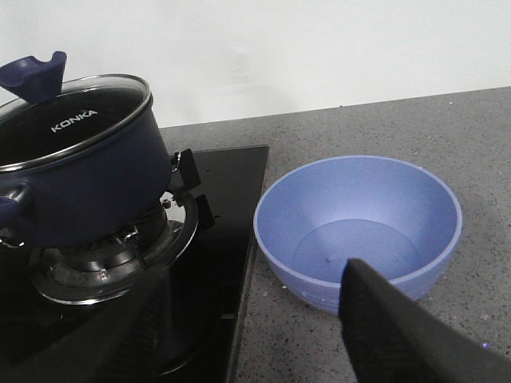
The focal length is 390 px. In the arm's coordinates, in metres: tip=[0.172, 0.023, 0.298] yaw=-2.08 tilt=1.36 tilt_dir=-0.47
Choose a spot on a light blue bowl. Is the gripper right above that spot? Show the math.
Light blue bowl: pixel (380, 211)
Spot straight below the gripper: below the image
Offset right in the image ≈ 0.088 m
Offset up in the image ≈ 0.212 m
Image right, in the arm's axes = (cos(yaw), sin(yaw)) = (cos(-2.08), sin(-2.08)) = (-0.487, -0.873)
Image up, in the arm's axes = (-sin(yaw), cos(yaw)) = (0.873, -0.487)
Move = offset right × image right + offset up × image up = 0.088 × (-0.487, -0.873) + 0.212 × (0.873, -0.487) = (0.142, -0.180) m
New position = tip + move = (0.172, 0.023) + (0.142, -0.180) = (0.314, -0.157) m
Distance to move = √(0.142² + (-0.180)²) = 0.229 m
Lined up (within 0.02 m)? 0.229 ≥ 0.02, so no
